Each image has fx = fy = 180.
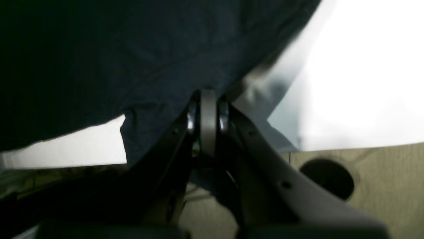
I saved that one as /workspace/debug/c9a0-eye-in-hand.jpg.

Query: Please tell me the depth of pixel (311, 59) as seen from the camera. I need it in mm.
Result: 136 mm
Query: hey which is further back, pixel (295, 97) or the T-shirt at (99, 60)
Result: the T-shirt at (99, 60)
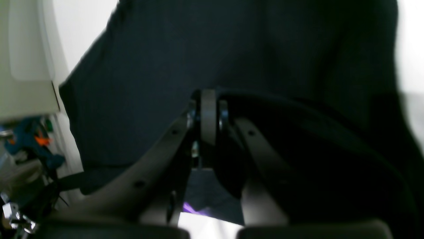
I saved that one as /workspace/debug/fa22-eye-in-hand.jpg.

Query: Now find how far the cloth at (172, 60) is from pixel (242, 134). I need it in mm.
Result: 181 mm
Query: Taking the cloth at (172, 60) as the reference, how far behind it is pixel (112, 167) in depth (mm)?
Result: 175 mm
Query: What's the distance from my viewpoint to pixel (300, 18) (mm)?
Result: 138 mm
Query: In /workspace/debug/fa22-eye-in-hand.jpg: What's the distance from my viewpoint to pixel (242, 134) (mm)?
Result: 83 mm
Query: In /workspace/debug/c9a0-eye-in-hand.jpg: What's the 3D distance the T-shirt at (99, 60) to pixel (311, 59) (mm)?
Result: 210 mm
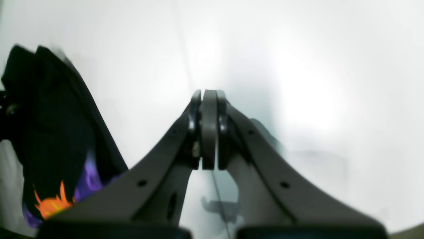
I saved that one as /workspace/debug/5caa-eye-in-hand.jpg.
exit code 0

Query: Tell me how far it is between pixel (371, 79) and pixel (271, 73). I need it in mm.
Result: 81 mm
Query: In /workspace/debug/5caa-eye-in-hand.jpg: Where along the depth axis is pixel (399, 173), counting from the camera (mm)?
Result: 150 mm
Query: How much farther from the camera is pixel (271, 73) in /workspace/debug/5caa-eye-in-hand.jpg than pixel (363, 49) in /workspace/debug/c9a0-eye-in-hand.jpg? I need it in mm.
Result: 57 mm
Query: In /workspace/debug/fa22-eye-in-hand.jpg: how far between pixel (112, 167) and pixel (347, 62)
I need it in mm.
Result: 448 mm
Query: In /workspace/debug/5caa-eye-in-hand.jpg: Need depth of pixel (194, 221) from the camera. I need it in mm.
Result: 219 mm
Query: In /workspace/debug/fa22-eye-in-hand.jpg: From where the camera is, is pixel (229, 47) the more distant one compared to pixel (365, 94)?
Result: yes
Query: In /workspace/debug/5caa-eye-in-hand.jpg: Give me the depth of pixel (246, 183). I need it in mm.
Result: 78 mm
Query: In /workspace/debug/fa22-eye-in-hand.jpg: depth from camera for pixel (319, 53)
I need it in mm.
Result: 134 mm
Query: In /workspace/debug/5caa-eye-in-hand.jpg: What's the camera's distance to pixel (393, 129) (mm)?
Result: 150 mm
